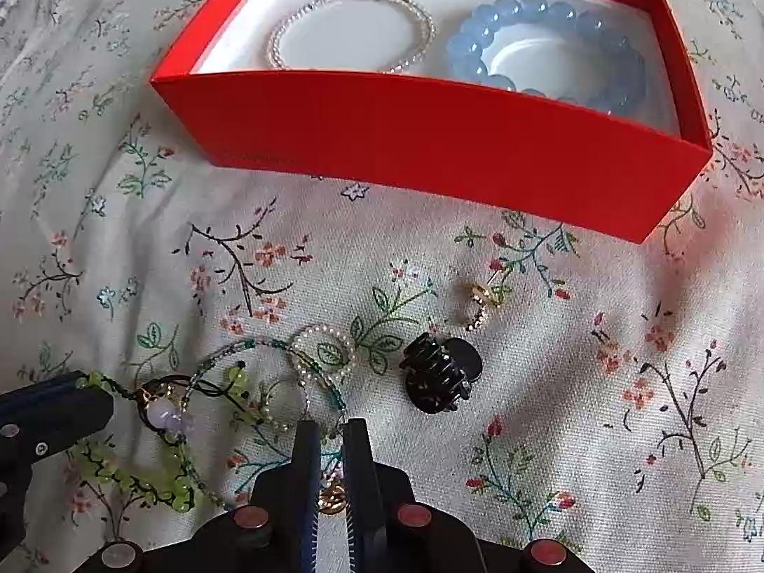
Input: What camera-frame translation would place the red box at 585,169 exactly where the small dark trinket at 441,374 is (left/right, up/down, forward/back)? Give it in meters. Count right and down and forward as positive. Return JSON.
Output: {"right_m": -0.042, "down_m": 0.059, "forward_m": 0.017}
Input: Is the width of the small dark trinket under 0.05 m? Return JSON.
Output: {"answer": true}
